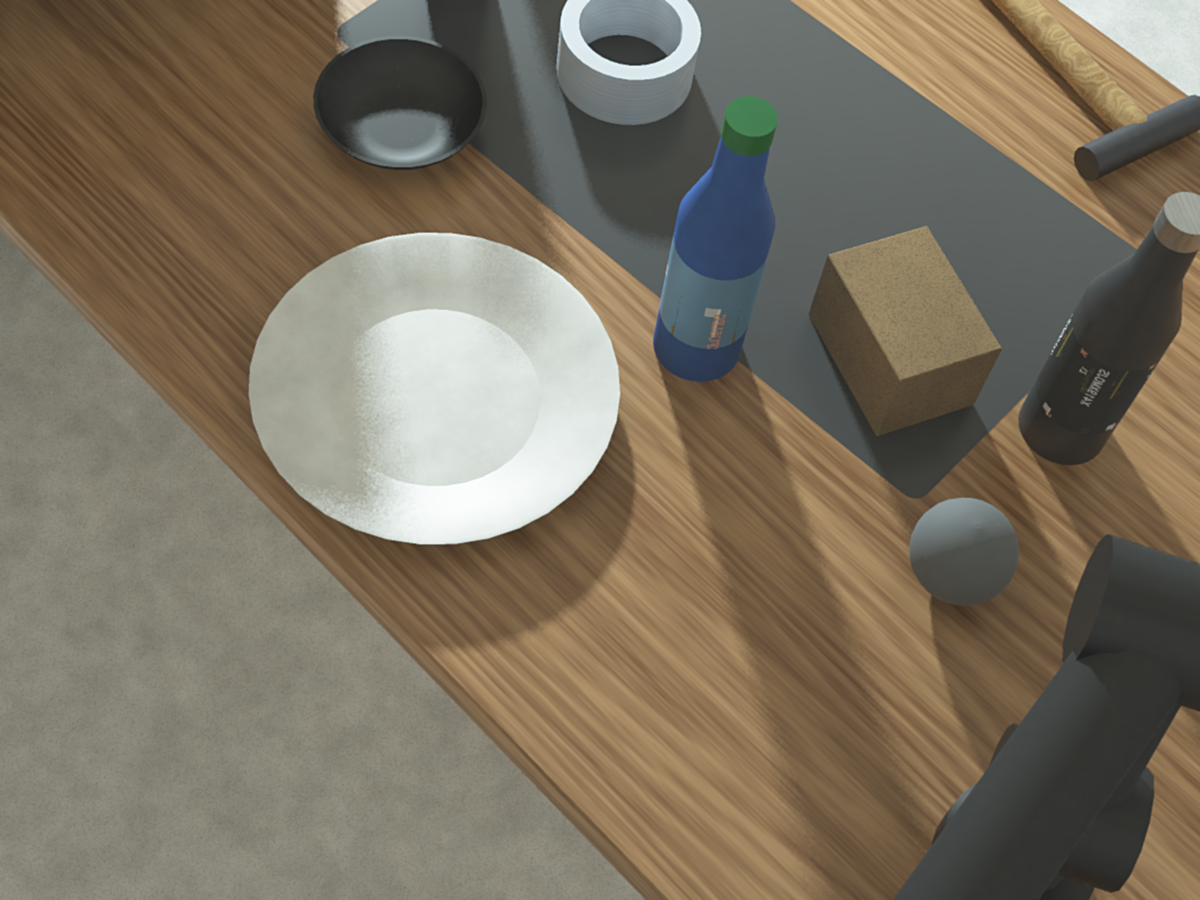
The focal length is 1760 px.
Between the bowl at 400,102 and the bottle at 1113,341, which is at greater depth? Tell me briefly.
The farther one is the bowl.
Camera distance of the box at 903,330? Roughly is fine. Tell me briefly.
Estimated at 113 centimetres.
By how much does the camera's distance to the spot at 18,514 exceed its distance to the spot at 719,291? Roughly is fine. Tell me briefly.
99 centimetres, approximately.
